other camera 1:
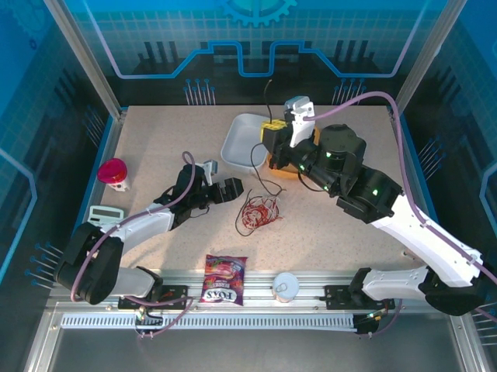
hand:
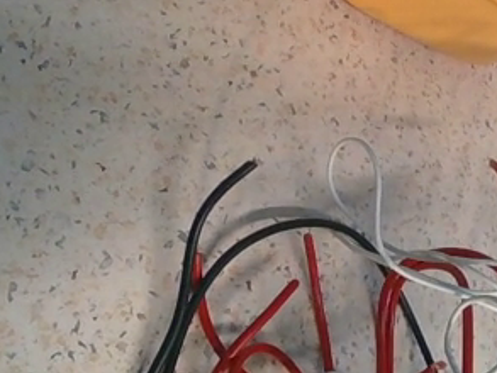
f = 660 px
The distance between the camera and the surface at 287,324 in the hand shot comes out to 231 millimeters.
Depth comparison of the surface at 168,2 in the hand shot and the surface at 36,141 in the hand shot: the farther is the surface at 168,2 in the hand shot.
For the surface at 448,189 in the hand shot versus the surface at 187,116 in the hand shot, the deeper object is the surface at 448,189 in the hand shot.
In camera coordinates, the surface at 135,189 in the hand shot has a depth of 204 millimeters.
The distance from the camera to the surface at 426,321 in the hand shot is 276 millimeters.
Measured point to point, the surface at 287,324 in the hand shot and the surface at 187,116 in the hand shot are 79 millimeters apart.
